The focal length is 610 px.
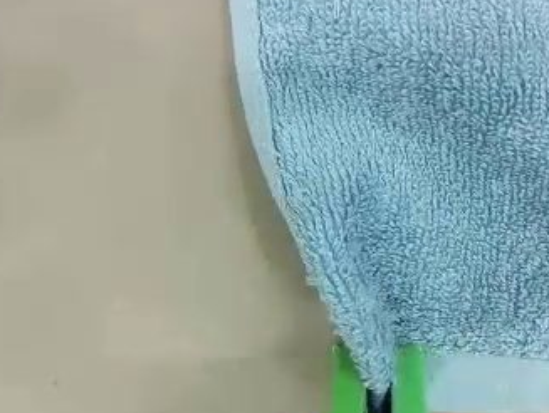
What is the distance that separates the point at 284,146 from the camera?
13.2 centimetres

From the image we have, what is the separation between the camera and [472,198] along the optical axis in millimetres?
130

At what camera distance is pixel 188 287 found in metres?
0.15

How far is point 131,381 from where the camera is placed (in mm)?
167

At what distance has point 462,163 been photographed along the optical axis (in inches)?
5.03

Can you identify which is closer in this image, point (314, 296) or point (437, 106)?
point (437, 106)

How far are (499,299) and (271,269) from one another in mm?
57

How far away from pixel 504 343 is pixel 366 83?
0.08m

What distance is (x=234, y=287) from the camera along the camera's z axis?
0.15 metres

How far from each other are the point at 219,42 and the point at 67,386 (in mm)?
110

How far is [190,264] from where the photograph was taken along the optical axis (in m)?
0.15

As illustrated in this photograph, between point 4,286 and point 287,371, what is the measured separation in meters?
0.08

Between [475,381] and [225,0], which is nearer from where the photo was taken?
[225,0]

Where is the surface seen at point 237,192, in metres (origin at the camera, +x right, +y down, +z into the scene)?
(-0.009, -0.003, 0.143)

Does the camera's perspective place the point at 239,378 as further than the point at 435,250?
Yes

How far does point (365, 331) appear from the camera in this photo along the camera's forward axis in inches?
5.17

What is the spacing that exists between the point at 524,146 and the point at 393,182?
3.1 centimetres

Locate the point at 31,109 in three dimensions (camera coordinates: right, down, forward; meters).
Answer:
(-0.060, -0.024, 0.141)

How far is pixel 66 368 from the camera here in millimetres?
168

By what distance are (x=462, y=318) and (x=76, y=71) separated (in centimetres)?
11.0

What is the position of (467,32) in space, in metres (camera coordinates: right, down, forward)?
(0.040, -0.037, 0.121)
